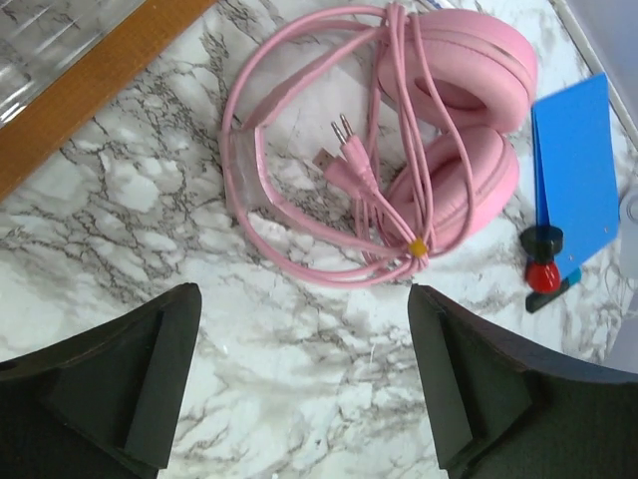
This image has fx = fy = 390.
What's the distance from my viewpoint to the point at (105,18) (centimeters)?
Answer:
20.4
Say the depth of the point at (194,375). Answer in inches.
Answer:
10.9
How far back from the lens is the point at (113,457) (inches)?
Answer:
3.4
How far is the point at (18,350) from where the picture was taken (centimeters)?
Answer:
21.7
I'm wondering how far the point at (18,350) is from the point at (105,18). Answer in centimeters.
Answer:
18.8
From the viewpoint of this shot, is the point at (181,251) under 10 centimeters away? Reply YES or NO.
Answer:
NO
